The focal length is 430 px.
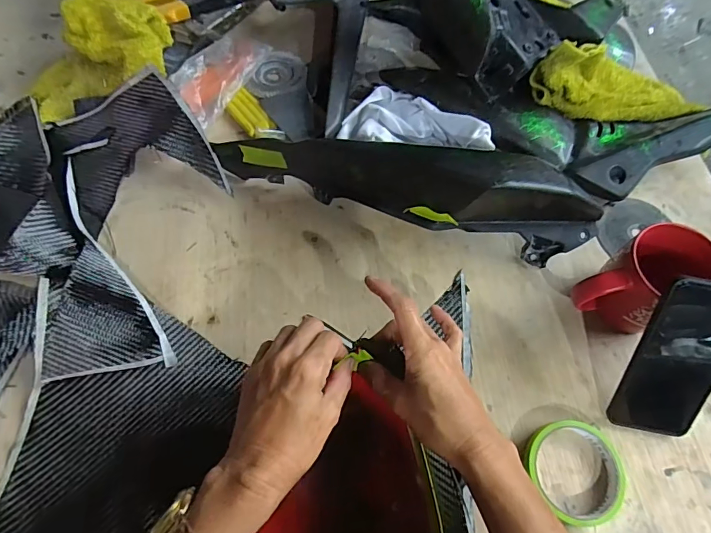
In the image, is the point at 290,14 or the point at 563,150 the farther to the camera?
the point at 290,14

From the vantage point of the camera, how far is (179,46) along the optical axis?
0.632 metres

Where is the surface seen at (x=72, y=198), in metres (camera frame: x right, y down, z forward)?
(-0.332, -0.080, 0.527)

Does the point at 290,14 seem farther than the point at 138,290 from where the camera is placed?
Yes

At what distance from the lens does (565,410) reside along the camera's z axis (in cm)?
42.5

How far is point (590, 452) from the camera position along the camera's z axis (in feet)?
1.343

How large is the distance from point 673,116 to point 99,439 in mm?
770

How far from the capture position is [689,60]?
1200 millimetres

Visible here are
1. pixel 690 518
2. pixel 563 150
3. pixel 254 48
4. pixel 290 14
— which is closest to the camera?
pixel 690 518

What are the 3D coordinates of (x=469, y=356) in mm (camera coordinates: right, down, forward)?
(123, 96, 451)

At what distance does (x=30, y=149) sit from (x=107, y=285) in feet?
0.726

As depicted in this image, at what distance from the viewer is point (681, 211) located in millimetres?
523

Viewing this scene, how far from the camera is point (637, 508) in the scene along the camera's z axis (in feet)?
1.271

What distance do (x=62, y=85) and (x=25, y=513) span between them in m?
0.492

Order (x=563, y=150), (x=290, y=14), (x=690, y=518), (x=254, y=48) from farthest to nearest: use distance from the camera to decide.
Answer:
(x=290, y=14), (x=254, y=48), (x=563, y=150), (x=690, y=518)

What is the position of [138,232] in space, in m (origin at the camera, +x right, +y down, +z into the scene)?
(-0.253, -0.040, 0.519)

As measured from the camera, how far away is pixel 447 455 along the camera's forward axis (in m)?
0.317

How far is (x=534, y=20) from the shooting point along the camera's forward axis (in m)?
0.533

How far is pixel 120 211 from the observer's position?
527 millimetres

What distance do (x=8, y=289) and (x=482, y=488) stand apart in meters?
0.519

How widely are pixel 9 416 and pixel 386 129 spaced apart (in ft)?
1.656

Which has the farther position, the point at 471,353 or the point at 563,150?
the point at 563,150

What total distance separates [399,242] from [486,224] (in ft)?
0.343
